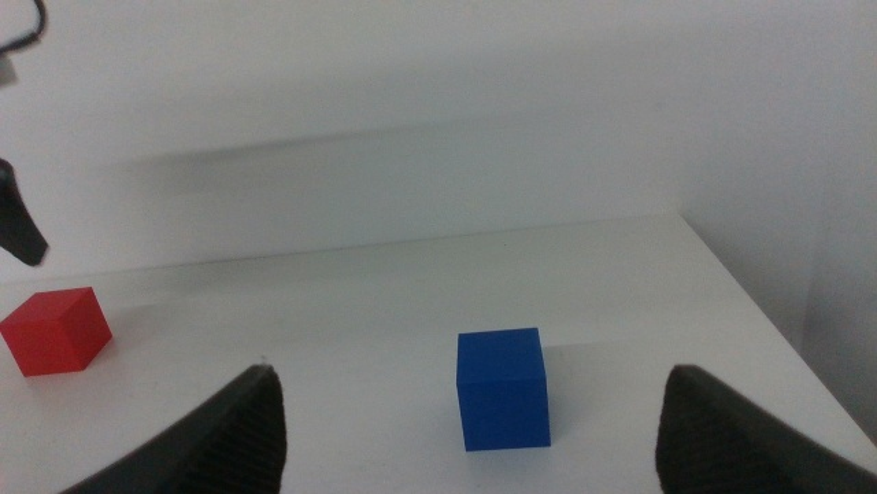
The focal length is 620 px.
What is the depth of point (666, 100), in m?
0.605
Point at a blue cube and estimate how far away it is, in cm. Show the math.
Position in the image: (503, 389)
Edge pixels: (497, 331), (507, 448)
Apparent size = sqrt((507 - 497)^2 + (448 - 331)^2) = 117 px
Actual size: about 6.7 cm
Distance = focal length * actual size / apparent size = 620 * 6.7 / 117 = 35.5 cm
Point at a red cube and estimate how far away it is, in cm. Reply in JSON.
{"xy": [55, 330], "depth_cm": 48.8}
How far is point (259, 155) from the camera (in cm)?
63.7
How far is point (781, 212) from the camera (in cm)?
65.1
